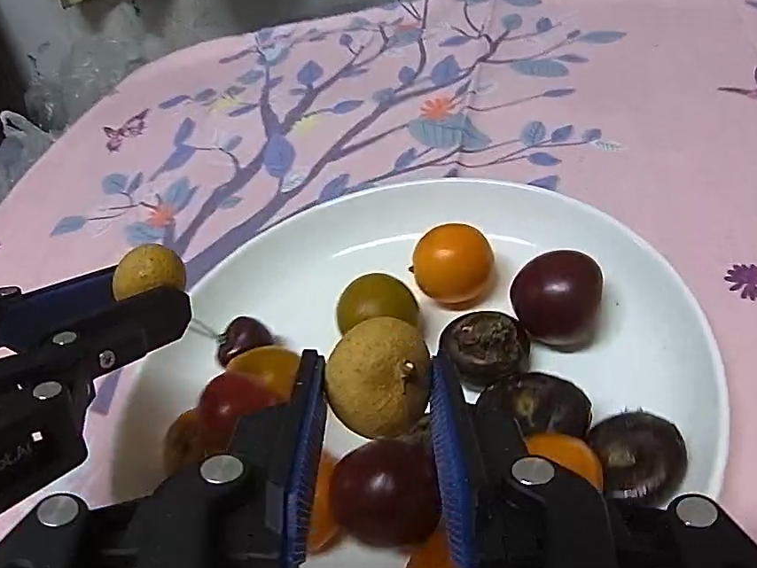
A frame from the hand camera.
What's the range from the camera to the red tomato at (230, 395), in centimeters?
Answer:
18.8 cm.
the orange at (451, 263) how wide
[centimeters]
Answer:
3.7 cm.
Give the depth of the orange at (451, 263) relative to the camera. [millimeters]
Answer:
244 mm.
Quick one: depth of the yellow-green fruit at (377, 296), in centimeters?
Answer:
23.5 cm.
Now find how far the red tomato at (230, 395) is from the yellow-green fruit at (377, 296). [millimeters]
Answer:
78 mm.
